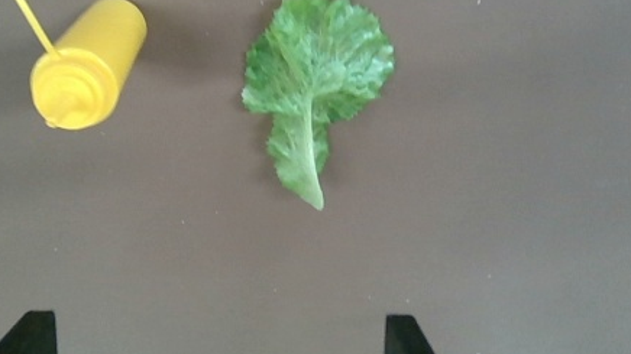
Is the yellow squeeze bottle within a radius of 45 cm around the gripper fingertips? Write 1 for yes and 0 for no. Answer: 1
